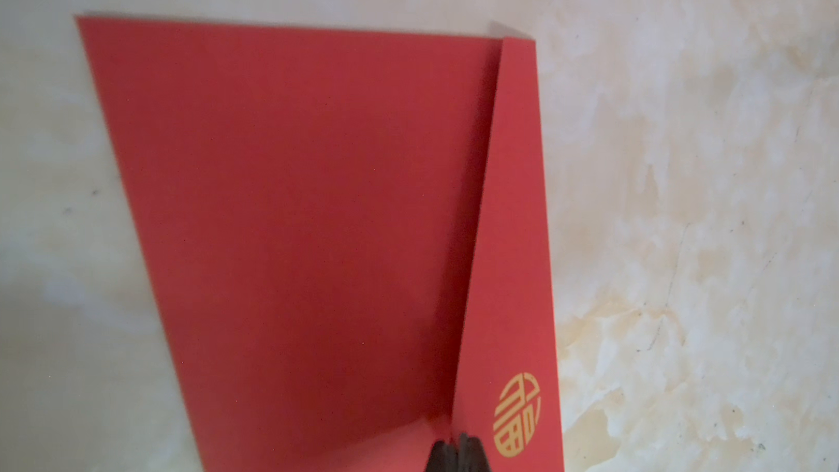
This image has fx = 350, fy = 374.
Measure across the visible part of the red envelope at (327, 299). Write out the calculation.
Physical size ≈ 11.5 cm
Opposite edges: (159, 311), (551, 284)
Size in pixels = sqrt((551 - 159)^2 + (311 - 284)^2) = 393 px
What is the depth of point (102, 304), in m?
0.075
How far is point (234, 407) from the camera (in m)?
0.088
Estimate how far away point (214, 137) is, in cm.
8.0
